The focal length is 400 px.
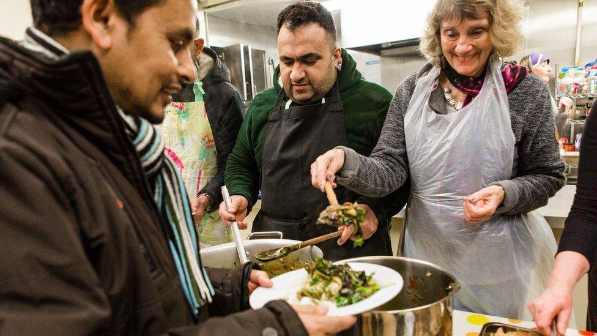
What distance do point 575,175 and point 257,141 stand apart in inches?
80.6

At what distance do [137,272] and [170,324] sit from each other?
0.12 m

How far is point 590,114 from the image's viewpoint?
985 mm

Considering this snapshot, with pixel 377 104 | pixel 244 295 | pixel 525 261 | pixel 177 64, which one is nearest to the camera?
pixel 177 64

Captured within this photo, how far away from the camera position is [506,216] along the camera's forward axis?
4.00ft

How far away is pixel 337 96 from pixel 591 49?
8.77 ft

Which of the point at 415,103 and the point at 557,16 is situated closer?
the point at 415,103

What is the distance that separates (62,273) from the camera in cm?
44

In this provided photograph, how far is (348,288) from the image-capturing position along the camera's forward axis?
0.83 m

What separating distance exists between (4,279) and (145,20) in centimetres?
37

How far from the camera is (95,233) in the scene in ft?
1.60

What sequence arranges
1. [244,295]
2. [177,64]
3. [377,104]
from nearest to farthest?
[177,64] < [244,295] < [377,104]

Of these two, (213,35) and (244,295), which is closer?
(244,295)

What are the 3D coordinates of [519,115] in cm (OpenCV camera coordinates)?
(65, -15, 118)

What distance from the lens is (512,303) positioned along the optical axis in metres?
1.21

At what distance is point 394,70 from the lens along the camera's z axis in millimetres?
3498

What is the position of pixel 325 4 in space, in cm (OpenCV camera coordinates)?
(22, -129, 319)

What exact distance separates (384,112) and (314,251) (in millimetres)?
599

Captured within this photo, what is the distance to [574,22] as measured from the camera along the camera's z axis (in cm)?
306

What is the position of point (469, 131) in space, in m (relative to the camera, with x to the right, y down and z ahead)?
(0.51, -0.11, 1.21)

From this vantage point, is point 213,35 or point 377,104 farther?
point 213,35

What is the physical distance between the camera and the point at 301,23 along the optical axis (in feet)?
4.50

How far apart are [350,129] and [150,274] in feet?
3.34
